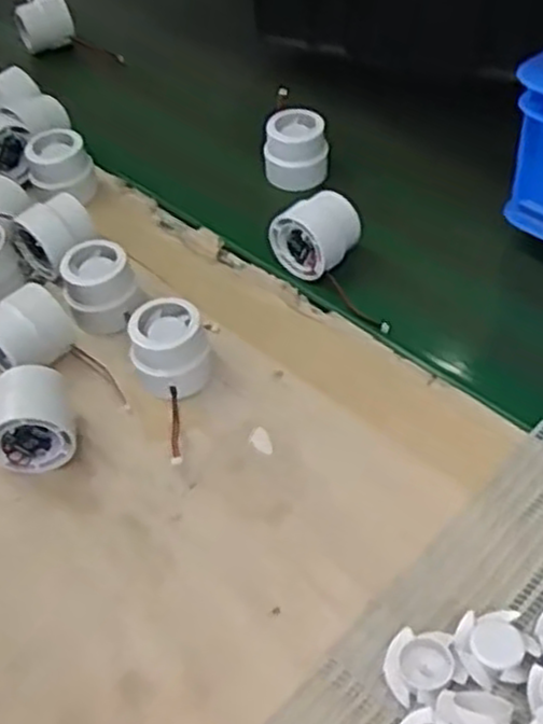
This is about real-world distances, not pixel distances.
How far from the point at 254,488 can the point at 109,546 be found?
95 mm

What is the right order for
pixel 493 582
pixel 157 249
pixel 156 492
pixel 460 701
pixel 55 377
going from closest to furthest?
pixel 460 701 < pixel 493 582 < pixel 156 492 < pixel 55 377 < pixel 157 249

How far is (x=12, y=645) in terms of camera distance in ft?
1.464

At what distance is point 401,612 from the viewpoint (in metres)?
0.451

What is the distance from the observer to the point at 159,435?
540 millimetres

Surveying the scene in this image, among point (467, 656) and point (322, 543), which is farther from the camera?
point (322, 543)

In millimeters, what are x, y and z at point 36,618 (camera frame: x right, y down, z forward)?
(-131, 143, 454)

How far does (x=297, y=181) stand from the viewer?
0.723 metres

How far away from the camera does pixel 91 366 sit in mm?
579

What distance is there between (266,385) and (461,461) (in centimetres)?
14.1

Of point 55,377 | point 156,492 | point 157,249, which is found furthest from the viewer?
point 157,249

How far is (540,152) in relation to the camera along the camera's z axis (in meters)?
0.591

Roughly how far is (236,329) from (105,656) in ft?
0.829

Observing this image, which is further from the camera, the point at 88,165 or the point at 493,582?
the point at 88,165

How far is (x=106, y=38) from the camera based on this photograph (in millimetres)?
922

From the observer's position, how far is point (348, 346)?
583 mm

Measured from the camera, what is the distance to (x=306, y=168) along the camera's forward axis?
0.717m

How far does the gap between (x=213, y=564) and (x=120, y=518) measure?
0.064m

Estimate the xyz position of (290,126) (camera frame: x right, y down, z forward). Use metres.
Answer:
(0.016, -0.198, 0.713)

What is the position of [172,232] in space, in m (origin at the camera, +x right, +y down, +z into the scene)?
(-0.081, -0.106, 0.687)

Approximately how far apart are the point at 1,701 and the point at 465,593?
255 mm

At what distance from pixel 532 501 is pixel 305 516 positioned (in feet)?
0.437

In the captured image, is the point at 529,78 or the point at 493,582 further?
the point at 529,78
